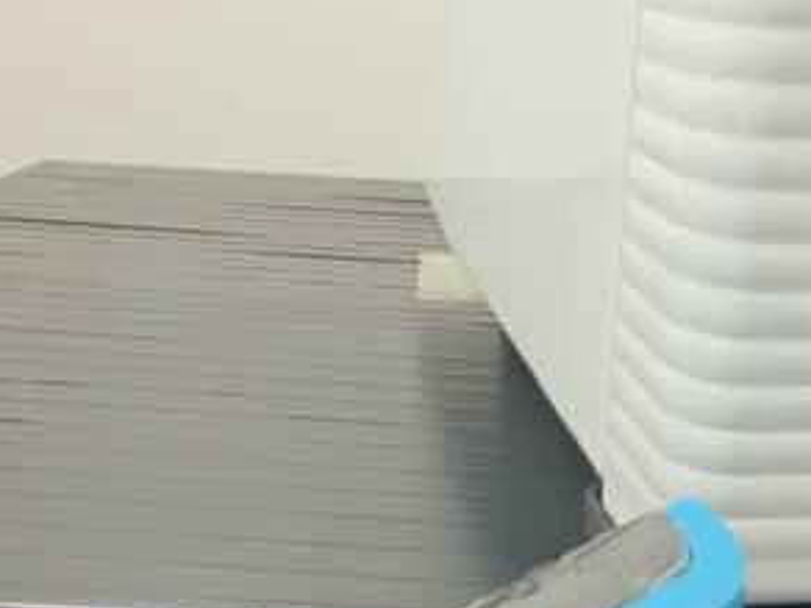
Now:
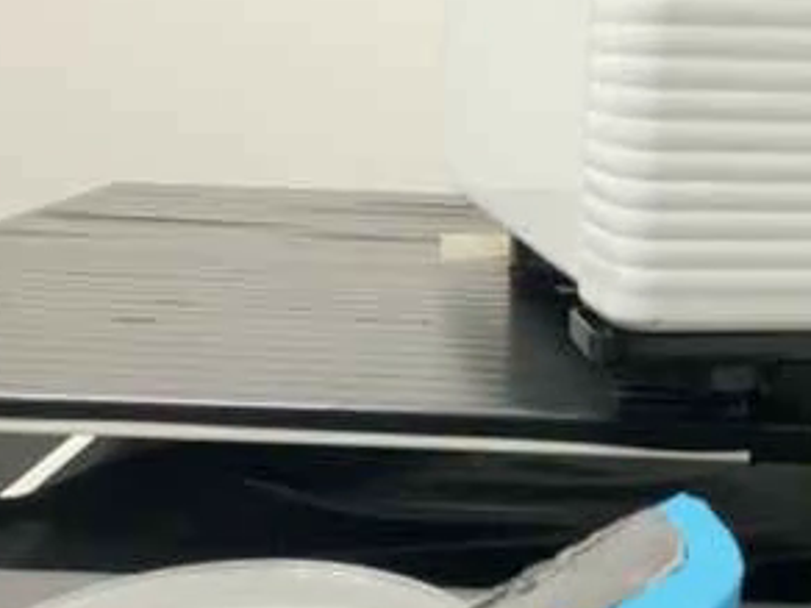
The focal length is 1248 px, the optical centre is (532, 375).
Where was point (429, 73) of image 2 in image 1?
[410, 37]
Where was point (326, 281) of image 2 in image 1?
[270, 338]
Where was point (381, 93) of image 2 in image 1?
[355, 58]
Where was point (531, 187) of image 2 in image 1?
[541, 282]
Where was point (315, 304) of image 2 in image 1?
[250, 382]
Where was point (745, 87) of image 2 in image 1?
out of view
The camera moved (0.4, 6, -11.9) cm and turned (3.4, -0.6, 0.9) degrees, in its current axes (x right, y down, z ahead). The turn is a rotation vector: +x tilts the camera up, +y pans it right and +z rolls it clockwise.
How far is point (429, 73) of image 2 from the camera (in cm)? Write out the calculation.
Same point in image 1: (410, 37)
Lens distortion: small
With the camera's turn undone = (410, 37) rotated by (-3.4, 0.6, -0.9) degrees = (420, 117)
Shift in y = 117 - 73 = 44 px
Pixels from centre = 117 - 375 = -258 px
Depth = (focal length * move down - pixels from centre * move ahead) / shift = (1248 * 6 - (-258) * (-11.9)) / 44 = (7488 - 3070.2) / 44 = 4417.8 / 44 = 100.4 cm
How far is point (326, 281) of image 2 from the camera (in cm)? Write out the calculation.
Same point in image 1: (270, 338)
Lens distortion: small
With the camera's turn undone = (270, 338) rotated by (-3.4, 0.6, -0.9) degrees = (284, 416)
Shift in y = 416 - 281 = 135 px
Pixels from centre = 416 - 375 = 41 px
Depth = (focal length * move down - pixels from centre * move ahead) / shift = (1248 * 6 - 41 * (-11.9)) / 135 = (7488 - (-487.9)) / 135 = 7975.9 / 135 = 59.1 cm
